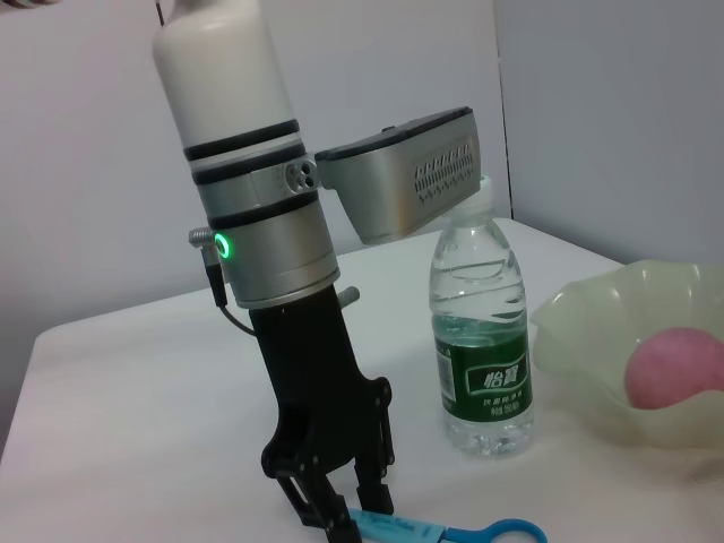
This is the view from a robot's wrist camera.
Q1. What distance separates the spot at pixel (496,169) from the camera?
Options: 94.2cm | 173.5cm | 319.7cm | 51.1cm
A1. 94.2cm

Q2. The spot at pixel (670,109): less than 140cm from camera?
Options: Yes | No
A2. Yes

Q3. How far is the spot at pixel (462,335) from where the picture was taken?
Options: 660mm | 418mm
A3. 418mm

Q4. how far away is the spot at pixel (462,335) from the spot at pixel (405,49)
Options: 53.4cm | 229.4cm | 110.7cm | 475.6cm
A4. 53.4cm

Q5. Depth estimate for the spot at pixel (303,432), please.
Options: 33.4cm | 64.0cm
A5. 33.4cm

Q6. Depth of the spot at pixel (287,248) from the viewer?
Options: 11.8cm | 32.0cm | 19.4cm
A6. 32.0cm

